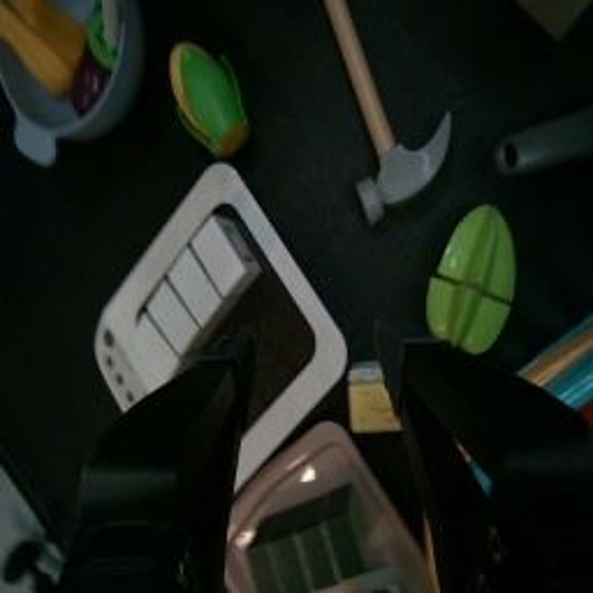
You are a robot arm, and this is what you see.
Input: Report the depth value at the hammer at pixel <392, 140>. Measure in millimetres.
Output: Close to 263 mm.
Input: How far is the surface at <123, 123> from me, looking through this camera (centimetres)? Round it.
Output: Its depth is about 33 cm.
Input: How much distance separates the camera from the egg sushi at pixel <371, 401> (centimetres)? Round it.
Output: 26 cm from the camera.
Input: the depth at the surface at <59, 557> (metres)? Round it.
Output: I'd say 0.37 m.
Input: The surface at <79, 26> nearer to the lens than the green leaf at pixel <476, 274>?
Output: No.
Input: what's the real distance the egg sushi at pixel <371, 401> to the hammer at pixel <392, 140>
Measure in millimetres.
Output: 142 mm or so.
